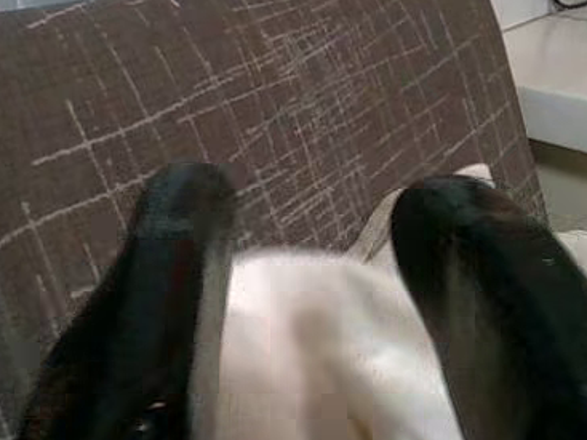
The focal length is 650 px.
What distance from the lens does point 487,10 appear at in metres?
0.396

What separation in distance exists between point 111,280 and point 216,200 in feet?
0.082

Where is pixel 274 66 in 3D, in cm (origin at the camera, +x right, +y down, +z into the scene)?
(-0.9, -7.4, 30.6)

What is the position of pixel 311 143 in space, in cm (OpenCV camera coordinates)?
(0.8, -3.8, 31.4)

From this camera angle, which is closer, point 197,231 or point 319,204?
point 197,231

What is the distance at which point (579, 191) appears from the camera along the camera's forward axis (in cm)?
42.7

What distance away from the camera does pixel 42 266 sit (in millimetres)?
227

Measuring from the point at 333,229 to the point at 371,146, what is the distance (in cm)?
4.9

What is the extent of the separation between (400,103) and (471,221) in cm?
27.7

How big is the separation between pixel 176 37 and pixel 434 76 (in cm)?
15.7

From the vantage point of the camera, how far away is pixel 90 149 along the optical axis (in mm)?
242

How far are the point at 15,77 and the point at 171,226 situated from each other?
0.179 meters

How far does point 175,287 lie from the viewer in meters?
0.067

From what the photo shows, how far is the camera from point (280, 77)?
0.307 m

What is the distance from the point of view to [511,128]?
1.315 feet

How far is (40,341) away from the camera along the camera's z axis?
0.229 m

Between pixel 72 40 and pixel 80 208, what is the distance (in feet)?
0.220

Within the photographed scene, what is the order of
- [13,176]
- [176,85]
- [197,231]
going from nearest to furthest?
[197,231] → [13,176] → [176,85]

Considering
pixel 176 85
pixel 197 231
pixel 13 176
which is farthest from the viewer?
pixel 176 85

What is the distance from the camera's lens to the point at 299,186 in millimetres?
310

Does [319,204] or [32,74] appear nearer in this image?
[32,74]

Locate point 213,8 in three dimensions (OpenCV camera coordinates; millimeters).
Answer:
(-37, -99, 295)

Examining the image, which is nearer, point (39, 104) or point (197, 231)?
point (197, 231)
